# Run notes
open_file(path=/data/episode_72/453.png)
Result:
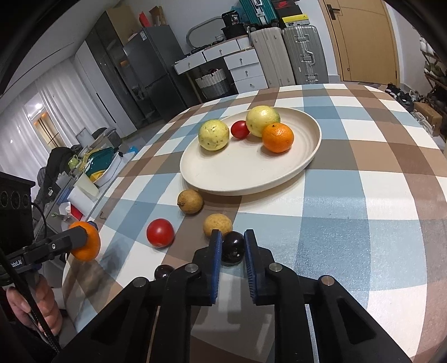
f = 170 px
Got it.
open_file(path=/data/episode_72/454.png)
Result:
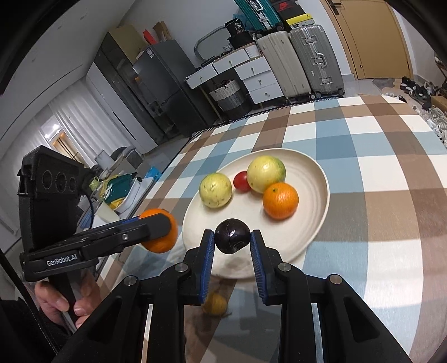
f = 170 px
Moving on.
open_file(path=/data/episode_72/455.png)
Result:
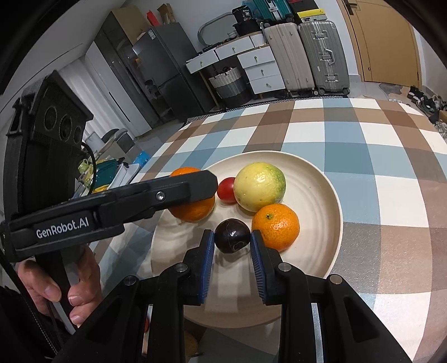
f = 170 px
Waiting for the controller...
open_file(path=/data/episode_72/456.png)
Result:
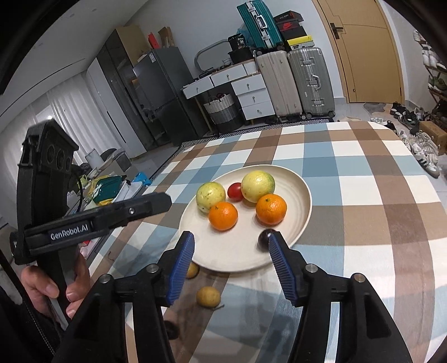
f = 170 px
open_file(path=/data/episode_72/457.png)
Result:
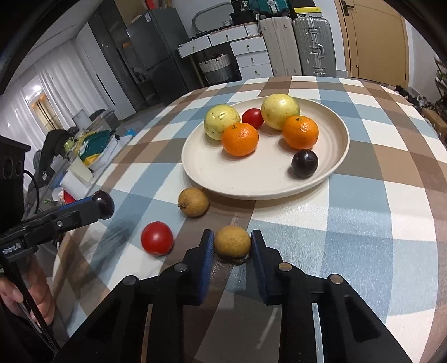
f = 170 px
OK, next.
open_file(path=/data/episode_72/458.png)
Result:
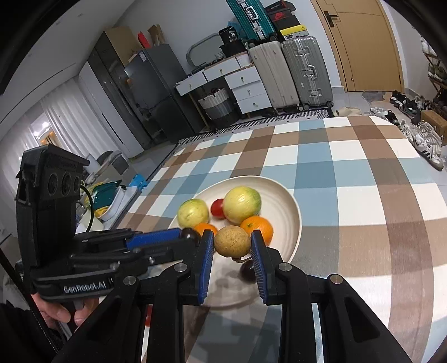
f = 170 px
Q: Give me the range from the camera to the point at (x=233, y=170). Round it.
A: 14 in.
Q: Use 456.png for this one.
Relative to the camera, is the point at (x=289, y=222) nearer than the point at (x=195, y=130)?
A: Yep.
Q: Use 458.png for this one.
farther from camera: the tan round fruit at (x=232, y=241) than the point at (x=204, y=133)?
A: Nope.
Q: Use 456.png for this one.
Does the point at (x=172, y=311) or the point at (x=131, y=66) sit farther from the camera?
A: The point at (x=131, y=66).
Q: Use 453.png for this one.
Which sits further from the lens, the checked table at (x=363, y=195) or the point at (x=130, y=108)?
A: The point at (x=130, y=108).
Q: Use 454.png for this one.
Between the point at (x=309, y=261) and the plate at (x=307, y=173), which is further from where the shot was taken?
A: The plate at (x=307, y=173).
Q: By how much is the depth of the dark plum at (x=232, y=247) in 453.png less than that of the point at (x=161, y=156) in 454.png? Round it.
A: 98 in.
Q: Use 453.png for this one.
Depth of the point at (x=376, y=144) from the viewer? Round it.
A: 7 in.
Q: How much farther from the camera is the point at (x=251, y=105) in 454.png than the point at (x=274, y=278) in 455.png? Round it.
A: 70 in.
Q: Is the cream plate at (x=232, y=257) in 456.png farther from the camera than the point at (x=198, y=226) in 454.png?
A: Nope.
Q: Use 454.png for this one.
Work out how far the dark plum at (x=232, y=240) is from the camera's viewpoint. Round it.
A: 5 in.
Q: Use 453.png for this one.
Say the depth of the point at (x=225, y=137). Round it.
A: 10 in.
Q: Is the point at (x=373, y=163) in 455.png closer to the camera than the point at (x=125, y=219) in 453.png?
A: Yep.
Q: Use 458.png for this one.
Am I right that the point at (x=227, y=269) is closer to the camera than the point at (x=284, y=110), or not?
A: Yep.
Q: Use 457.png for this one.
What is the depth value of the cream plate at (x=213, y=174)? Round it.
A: 8 in.
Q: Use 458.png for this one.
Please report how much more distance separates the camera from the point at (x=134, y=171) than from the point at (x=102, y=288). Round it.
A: 67 in.
